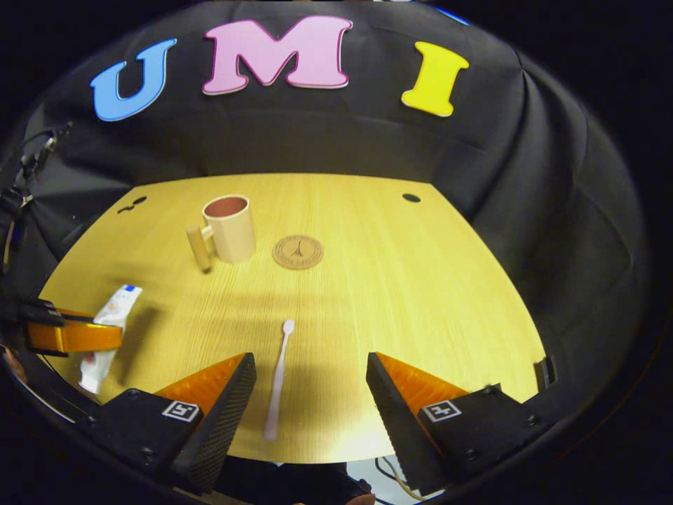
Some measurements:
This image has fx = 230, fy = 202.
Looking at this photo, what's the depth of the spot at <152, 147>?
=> 43.4 cm from the camera.
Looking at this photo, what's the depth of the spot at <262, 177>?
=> 62.2 cm from the camera.
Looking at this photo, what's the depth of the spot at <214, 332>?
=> 24.2 cm from the camera.
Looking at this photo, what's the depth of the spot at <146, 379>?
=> 16.2 cm from the camera.
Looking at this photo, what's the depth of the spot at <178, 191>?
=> 51.7 cm from the camera.
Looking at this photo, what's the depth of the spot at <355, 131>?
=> 54.7 cm from the camera.
